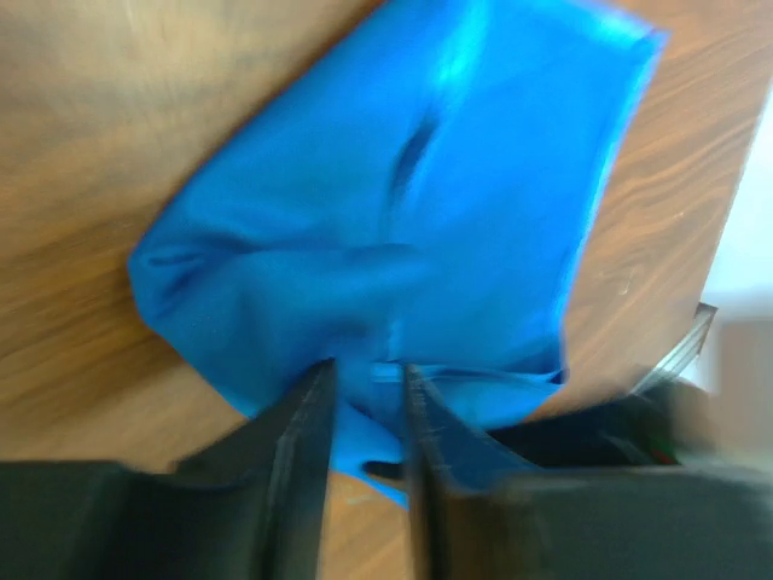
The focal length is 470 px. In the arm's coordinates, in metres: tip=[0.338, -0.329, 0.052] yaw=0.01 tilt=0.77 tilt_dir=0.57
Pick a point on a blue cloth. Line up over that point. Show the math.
Blue cloth: pixel (395, 216)
Going straight down, the gripper lands at: (321, 336)
Offset right in the image ≈ 0.040 m
Offset up in the image ≈ 0.035 m
Image right, in the arm's axes = (cos(yaw), sin(yaw)) = (cos(0.01), sin(0.01)) = (1.000, 0.010)
Image up, in the arm's axes = (-sin(yaw), cos(yaw)) = (-0.010, 1.000)
Move = offset right * image right + offset up * image up = 0.040 * (1.000, 0.010) + 0.035 * (-0.010, 1.000) = (0.040, 0.035) m
New position = tip + move = (0.338, -0.329) + (0.040, 0.035) = (0.378, -0.294) m
Length of the move = sqrt(0.040^2 + 0.035^2) = 0.053 m
Lined up to begin with (within 0.02 m)? 0.053 >= 0.02, so no
